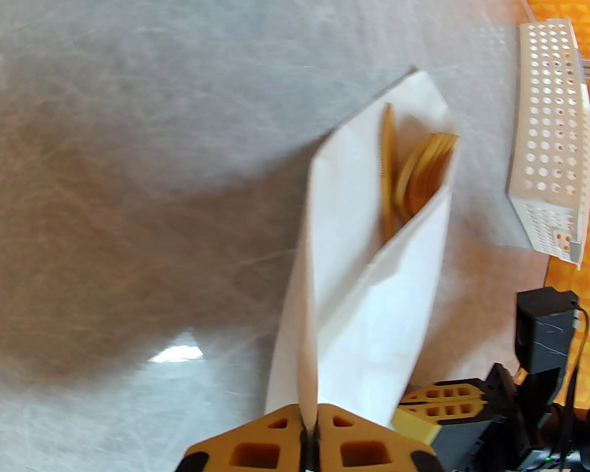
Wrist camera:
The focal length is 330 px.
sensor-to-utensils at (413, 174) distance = 15.6 cm
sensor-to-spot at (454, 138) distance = 15.9 cm
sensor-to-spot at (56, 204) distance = 7.8 cm
